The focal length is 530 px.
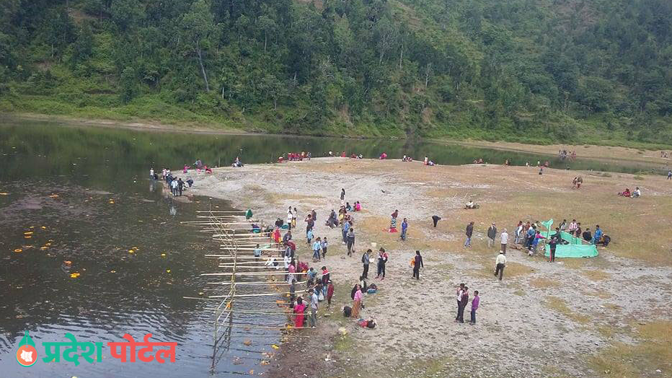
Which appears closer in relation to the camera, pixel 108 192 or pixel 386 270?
pixel 386 270

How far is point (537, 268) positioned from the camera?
32131 mm

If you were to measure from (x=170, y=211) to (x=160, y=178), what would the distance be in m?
13.3

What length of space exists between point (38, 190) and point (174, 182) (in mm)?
11455

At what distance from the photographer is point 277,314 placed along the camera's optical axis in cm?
2488

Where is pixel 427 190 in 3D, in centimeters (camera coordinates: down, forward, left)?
(11, 5197, -896)

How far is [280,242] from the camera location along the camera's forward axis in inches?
1389

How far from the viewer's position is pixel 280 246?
3454 centimetres

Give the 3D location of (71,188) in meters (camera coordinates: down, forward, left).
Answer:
(-0.03, 47.87, 23.99)

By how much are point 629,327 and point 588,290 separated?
4513 millimetres

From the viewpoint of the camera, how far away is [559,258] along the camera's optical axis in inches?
1345

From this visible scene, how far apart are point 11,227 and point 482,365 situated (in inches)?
1221

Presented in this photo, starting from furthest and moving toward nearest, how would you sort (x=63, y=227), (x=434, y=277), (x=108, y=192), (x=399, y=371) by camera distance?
1. (x=108, y=192)
2. (x=63, y=227)
3. (x=434, y=277)
4. (x=399, y=371)

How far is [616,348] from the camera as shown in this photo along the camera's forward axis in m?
22.1

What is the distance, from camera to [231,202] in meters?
47.9

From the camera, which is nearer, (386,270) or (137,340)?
(137,340)

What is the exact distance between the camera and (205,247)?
3439cm

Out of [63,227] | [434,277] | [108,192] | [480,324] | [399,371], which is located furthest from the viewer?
[108,192]

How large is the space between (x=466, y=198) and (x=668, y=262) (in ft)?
60.7

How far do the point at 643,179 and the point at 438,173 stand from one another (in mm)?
27638

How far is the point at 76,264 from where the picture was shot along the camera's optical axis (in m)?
29.1

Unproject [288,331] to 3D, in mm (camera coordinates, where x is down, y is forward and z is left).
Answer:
(6215, 23037, 2093)

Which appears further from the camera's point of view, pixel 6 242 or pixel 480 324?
pixel 6 242
